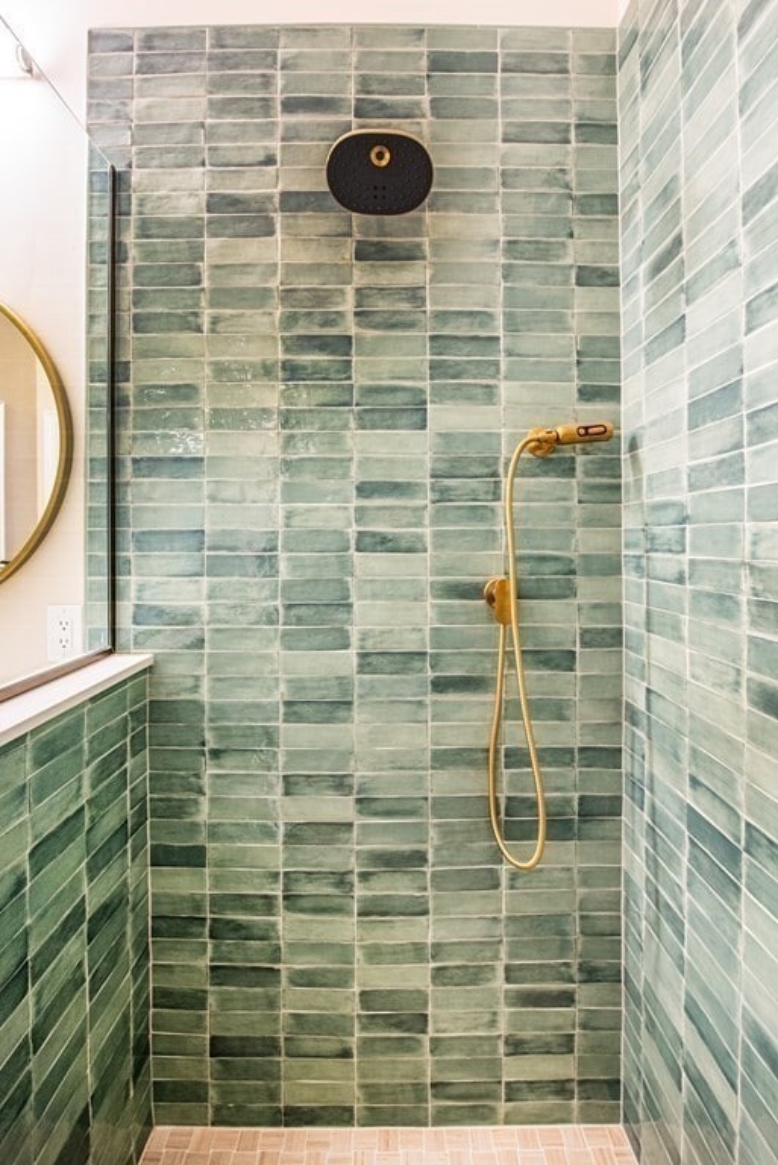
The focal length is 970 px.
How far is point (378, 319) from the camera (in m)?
2.08
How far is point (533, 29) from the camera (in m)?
2.07
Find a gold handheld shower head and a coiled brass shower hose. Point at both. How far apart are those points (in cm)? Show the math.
Gold handheld shower head: pixel (566, 436), depth: about 195.5 cm
Coiled brass shower hose: pixel (508, 619), depth: about 207.3 cm
Gap in the image plane: about 39.0 cm
Depth gap = 207.3 - 195.5 = 11.8 cm
Straight-line distance = sqrt(gap in the image plane^2 + depth gap^2) = sqrt(39.0^2 + 11.8^2) = 40.7 cm
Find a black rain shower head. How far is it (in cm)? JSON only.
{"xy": [379, 172], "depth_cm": 196.3}
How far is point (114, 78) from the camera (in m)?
2.09
